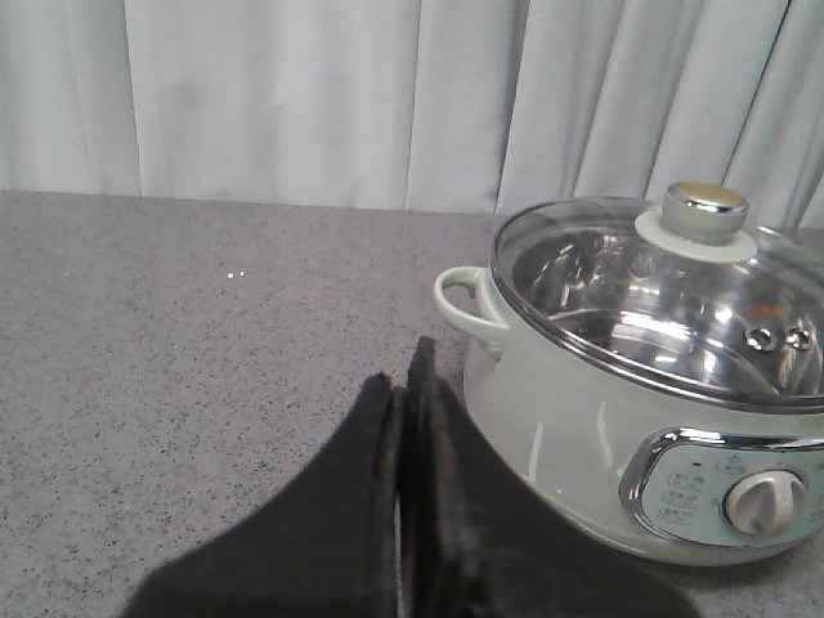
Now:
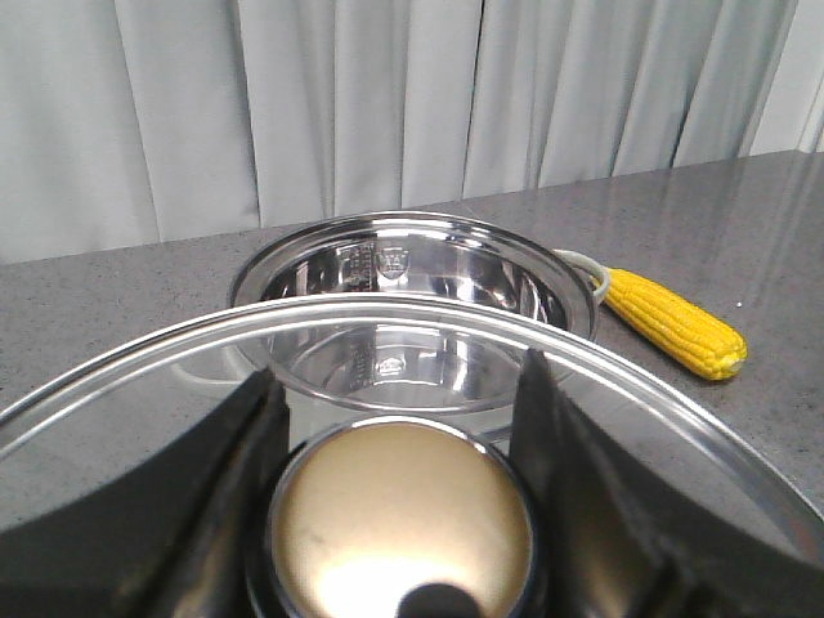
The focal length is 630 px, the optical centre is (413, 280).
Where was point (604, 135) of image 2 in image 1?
out of view
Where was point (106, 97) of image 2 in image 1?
[394, 69]
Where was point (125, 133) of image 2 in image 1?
[401, 104]
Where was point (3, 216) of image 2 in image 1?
[286, 162]
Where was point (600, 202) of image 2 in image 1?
out of view
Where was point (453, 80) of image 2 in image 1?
[729, 96]
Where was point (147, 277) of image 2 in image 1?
[390, 238]
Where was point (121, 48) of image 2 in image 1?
[418, 26]
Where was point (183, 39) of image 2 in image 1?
[472, 24]
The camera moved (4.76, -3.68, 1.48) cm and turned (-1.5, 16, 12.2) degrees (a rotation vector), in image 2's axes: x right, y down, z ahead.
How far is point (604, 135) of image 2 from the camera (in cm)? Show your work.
Same point in image 1: out of view, so can't triangulate
Depth ≈ 94.2 cm
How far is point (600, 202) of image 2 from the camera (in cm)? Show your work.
Same point in image 1: out of view, so can't triangulate
Depth ≈ 89.7 cm
